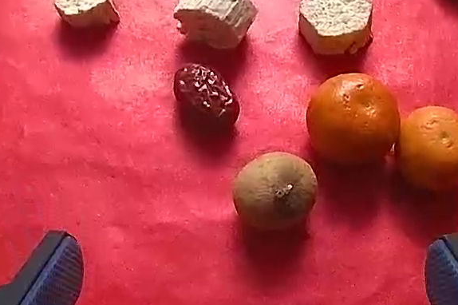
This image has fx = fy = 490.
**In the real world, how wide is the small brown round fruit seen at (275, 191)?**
Close to 1 in.

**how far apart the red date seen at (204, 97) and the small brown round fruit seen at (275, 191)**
They're about 2 in apart.

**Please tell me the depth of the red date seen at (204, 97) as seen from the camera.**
Somewhere near 7 in.

